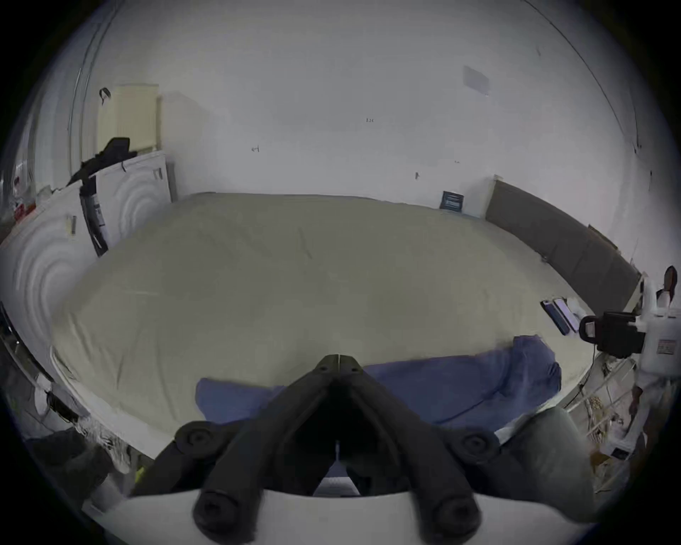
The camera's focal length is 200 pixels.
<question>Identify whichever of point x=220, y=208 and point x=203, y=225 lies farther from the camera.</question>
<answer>point x=220, y=208</answer>
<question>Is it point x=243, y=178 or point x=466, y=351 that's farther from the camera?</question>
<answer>point x=243, y=178</answer>
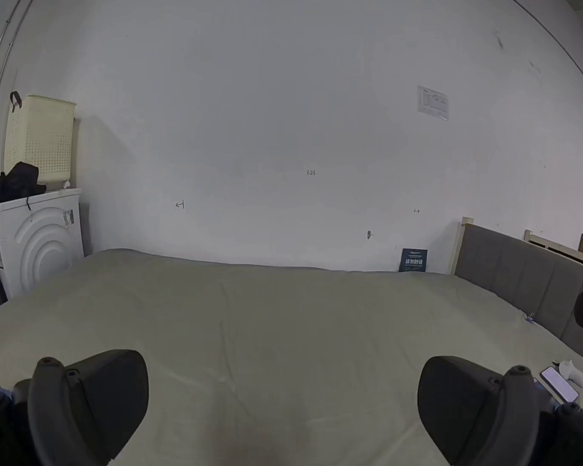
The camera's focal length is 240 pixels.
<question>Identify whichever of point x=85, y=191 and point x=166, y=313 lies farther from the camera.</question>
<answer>point x=85, y=191</answer>
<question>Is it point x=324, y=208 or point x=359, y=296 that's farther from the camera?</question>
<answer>point x=324, y=208</answer>
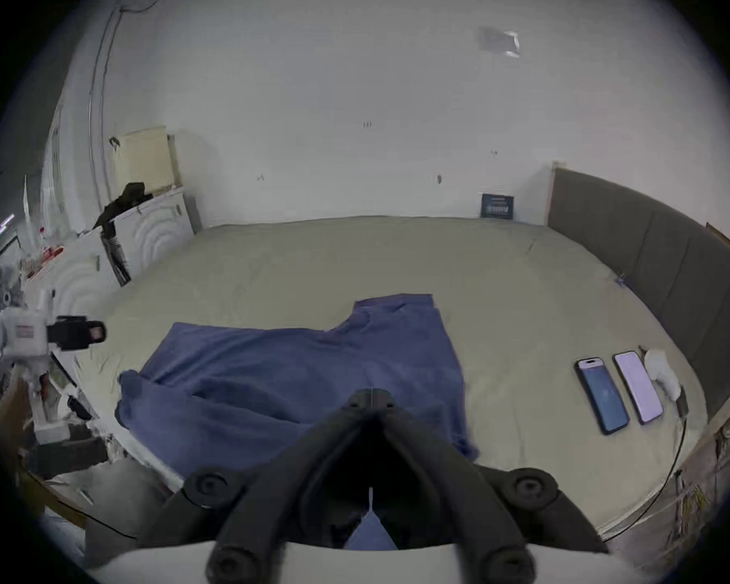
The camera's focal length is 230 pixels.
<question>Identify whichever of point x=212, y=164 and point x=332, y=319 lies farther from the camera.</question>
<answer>point x=212, y=164</answer>
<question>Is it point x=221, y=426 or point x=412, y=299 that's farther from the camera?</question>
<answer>point x=412, y=299</answer>
